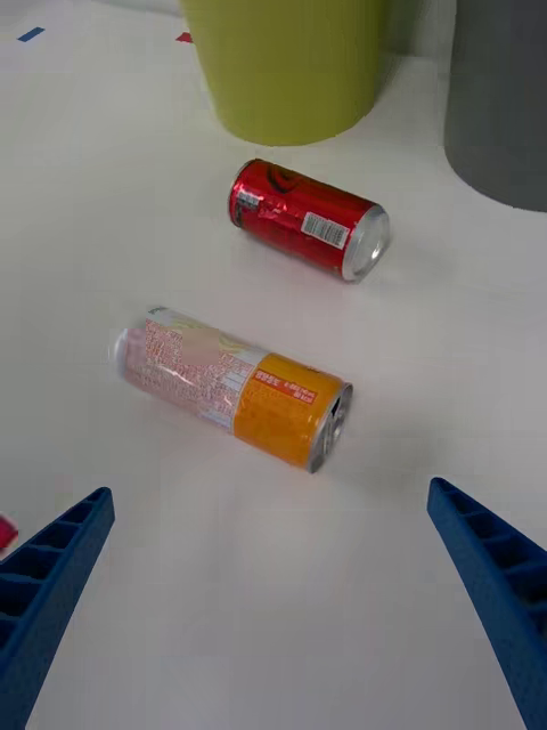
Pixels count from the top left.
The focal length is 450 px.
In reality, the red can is 50 millimetres wide.
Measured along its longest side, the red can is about 113 millimetres.
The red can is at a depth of 274 millimetres.
